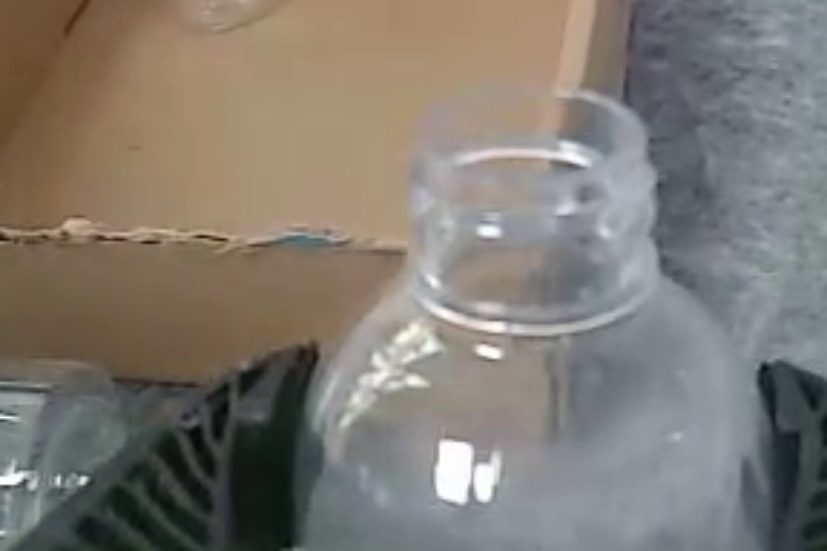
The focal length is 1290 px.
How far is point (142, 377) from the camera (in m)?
0.254
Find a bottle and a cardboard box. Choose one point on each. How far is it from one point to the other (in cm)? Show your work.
Bottle: at (538, 457), depth ≈ 10.6 cm
Cardboard box: at (27, 170), depth ≈ 31.0 cm
Gap in the image plane ≈ 11.8 cm
Depth gap = 31.0 − 10.6 = 20.4 cm
Distance = √(gap in the image plane² + depth gap²) = √(11.8² + 20.4²) = 23.6 cm
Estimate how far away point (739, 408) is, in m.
0.114
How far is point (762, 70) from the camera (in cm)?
30.0
